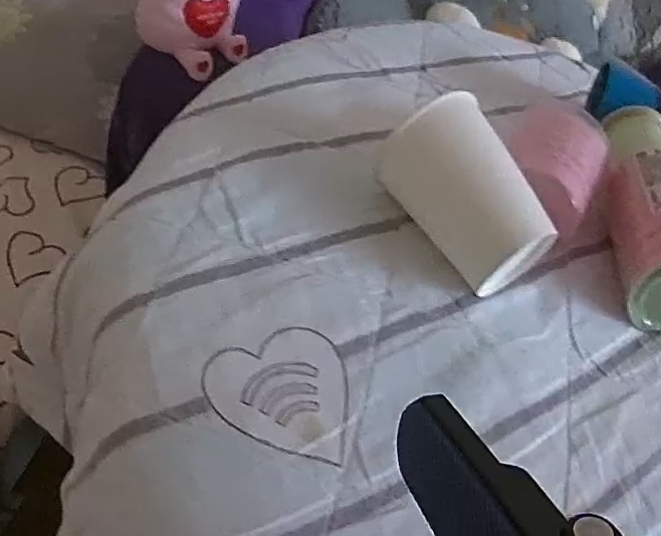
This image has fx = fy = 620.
Q1. Pixel [2, 110] farther than pixel [27, 291] by? [cm] No need to be exact. Answer in a sentence.
A1. In this image, pixel [2, 110] is behind pixel [27, 291] by roughly 15 cm.

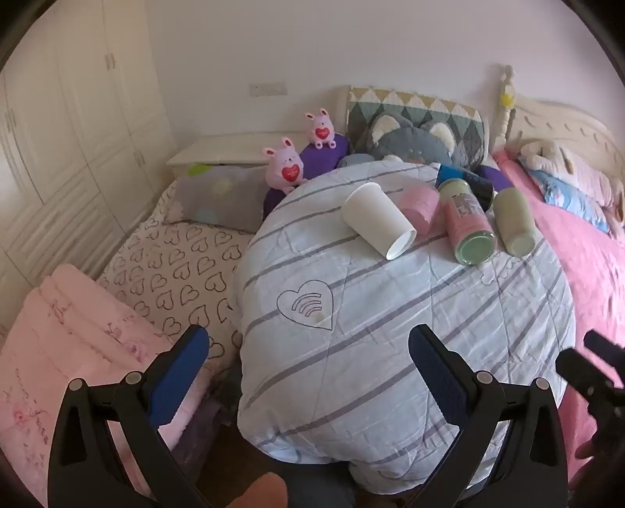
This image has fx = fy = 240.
Q2. Pixel [449, 161] farther than pixel [297, 327] by? [cm] No need to be exact. Answer in a sentence.
A2. In this image, pixel [449, 161] is behind pixel [297, 327] by roughly 56 cm.

